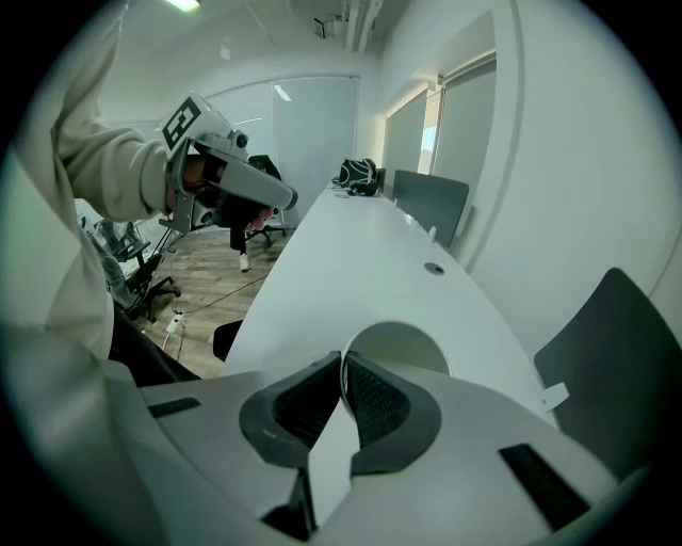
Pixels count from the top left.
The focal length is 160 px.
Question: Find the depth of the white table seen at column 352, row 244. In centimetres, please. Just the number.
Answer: 55.5

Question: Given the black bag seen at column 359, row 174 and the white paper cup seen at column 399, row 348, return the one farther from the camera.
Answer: black bag

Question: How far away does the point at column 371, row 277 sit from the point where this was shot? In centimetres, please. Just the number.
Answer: 41.0

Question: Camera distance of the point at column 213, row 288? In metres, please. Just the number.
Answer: 1.362

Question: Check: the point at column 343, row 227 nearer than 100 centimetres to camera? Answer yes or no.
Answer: Yes

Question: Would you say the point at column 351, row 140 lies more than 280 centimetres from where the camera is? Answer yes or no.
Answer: No

